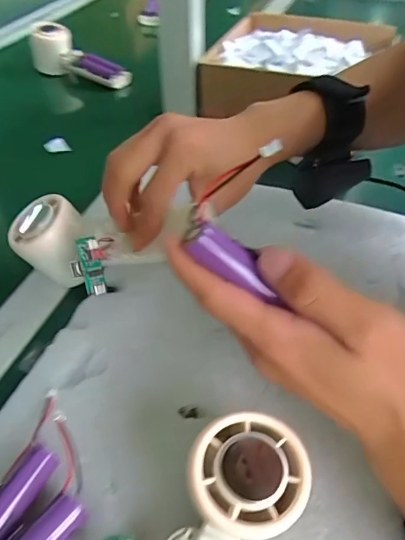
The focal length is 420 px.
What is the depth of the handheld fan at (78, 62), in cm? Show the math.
Edges: (34, 26), (124, 89)
Physical size ~ 16.8 cm
Apparent size = sqrt((124 - 34)**2 + (89 - 26)**2) = 110 px
Distance from the camera = focal length * physical size / apparent size = 420 * 16.8 / 110 = 64.1 cm
